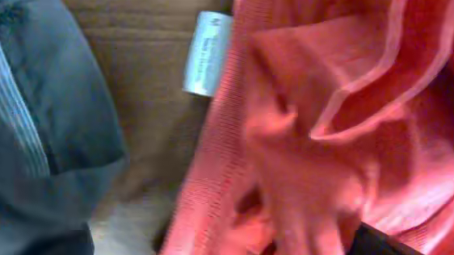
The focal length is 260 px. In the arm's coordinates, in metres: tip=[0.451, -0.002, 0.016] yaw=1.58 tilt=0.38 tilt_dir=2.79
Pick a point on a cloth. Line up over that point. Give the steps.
Cloth: at (338, 144)
Going straight down, the gripper lands at: (215, 223)
Error right in the picture ~ 0.043 m
Error up in the picture ~ 0.034 m
Picture right, in the arm's axes = (cos(yaw), sin(yaw)) = (cos(1.58), sin(1.58)) = (-0.009, 1.000)
Picture up, in the arm's axes = (-sin(yaw), cos(yaw)) = (-1.000, -0.009)
Move = error right * picture right + error up * picture up = 0.043 * (-0.009, 1.000) + 0.034 * (-1.000, -0.009) = (-0.034, 0.043) m
Target = tip + move = (0.451, -0.002) + (-0.034, 0.043) = (0.417, 0.041) m
Distance to move = sqrt((-0.034)**2 + 0.043**2) = 0.055 m
Lined up already (within 0.02 m)? 0.055 >= 0.02, so no
